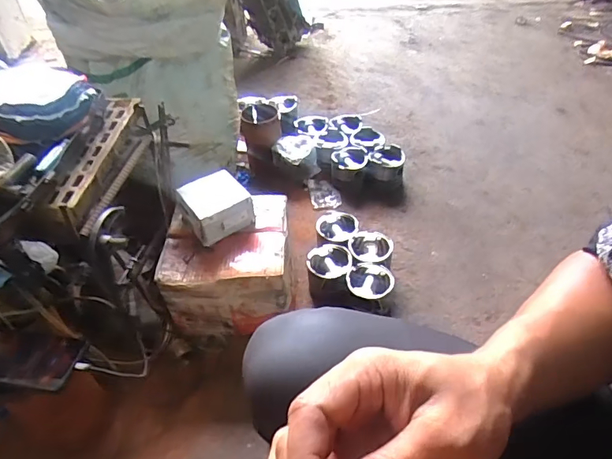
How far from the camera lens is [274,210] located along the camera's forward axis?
2.976 feet

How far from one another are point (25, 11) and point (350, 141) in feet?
5.32

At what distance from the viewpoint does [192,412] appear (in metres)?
0.79

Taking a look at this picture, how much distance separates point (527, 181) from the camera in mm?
1185

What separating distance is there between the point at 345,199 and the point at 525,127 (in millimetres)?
649

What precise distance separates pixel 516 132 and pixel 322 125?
593 mm

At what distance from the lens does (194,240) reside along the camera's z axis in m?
0.84

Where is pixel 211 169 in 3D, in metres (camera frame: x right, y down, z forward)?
(-0.247, -0.159, 1.217)

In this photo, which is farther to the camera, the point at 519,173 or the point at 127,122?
the point at 519,173

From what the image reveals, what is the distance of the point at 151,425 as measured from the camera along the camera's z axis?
30.18 inches

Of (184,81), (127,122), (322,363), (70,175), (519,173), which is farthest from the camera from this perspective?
(519,173)

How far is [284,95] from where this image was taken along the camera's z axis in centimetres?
141.2

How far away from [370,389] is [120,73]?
3.237 ft

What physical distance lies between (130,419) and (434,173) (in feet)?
3.01

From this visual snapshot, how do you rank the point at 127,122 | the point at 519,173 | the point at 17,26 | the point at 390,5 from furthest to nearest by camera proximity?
the point at 390,5 → the point at 17,26 → the point at 519,173 → the point at 127,122

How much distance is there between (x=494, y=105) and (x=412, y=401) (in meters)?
1.39

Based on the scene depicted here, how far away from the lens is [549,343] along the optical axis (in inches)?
10.82

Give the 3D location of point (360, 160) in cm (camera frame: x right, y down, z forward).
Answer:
(14.4, -18.0, 117.5)

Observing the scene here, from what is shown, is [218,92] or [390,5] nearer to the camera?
[218,92]

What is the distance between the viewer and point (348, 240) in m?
0.96

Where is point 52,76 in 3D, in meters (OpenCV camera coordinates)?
(-0.411, -0.250, 0.770)

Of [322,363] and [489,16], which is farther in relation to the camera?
[489,16]

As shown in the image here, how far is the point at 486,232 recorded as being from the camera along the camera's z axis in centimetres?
106.0
